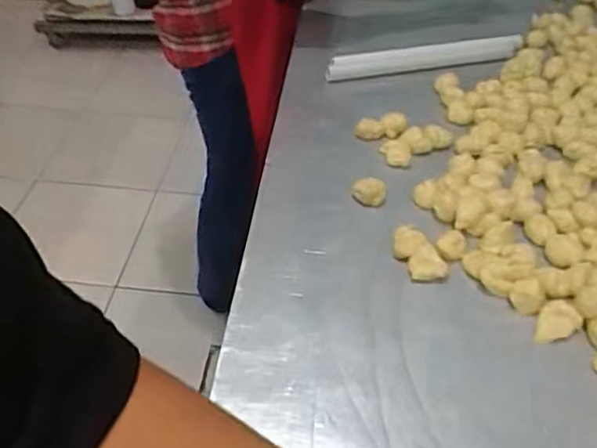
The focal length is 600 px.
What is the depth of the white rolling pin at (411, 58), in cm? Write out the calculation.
Edge pixels: (326, 70), (519, 44)
True size ≈ 26.6 cm
Size in pixels = √((519 - 326)² + (70 - 44)²) = 195 px
Depth = focal length · true size / size in pixels = 600 · 26.6 / 195 = 81.8 cm
